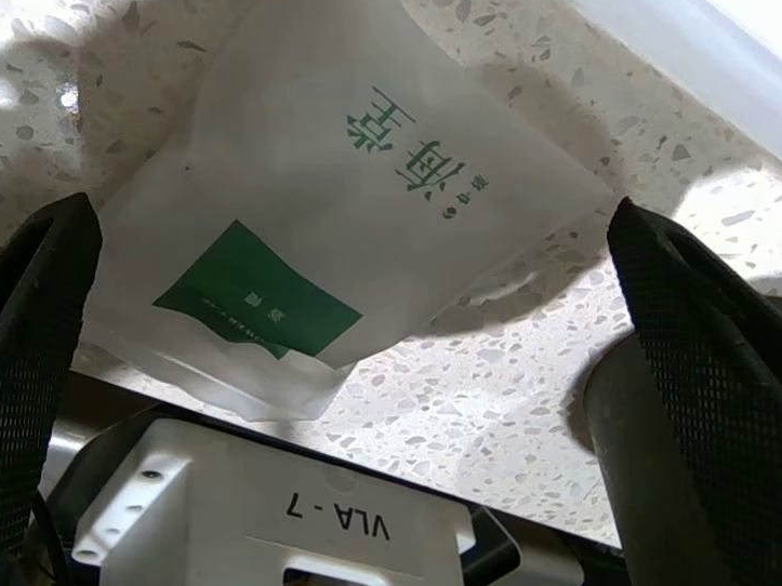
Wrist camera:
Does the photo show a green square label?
Yes.
